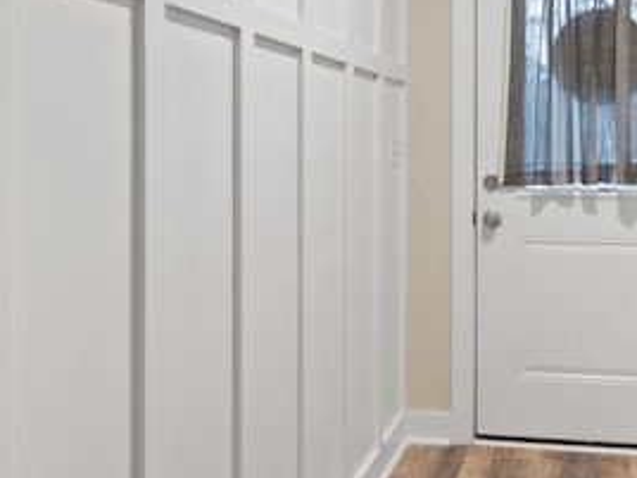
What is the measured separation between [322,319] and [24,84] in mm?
1303

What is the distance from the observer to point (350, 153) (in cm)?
246

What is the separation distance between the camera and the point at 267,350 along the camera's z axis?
1872mm

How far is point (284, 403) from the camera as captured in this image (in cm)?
197

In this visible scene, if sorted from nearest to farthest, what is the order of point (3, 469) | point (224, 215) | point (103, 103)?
point (3, 469) < point (103, 103) < point (224, 215)

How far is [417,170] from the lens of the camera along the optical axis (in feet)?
10.5

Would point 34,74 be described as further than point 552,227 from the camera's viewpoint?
No

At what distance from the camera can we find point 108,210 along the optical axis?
1.26m

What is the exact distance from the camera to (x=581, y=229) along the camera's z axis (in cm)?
304

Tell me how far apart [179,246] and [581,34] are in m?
2.06

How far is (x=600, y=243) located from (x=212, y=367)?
1.90 m

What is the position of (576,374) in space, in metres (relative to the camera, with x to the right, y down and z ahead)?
(1.00, 0.52, 3.11)

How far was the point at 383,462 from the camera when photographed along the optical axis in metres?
2.91

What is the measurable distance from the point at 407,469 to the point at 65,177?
2.17m

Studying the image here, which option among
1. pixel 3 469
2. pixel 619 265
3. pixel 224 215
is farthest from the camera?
pixel 619 265

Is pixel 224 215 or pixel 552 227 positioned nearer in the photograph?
pixel 224 215

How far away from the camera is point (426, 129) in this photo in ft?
10.5

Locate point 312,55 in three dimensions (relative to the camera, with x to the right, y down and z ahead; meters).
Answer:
(-0.01, -0.46, 2.08)

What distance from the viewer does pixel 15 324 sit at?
1.07 m

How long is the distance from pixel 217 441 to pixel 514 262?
5.89ft

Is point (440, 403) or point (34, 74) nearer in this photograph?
point (34, 74)

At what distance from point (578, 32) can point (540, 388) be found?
138cm

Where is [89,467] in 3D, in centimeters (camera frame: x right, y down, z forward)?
(-31, 31, 124)
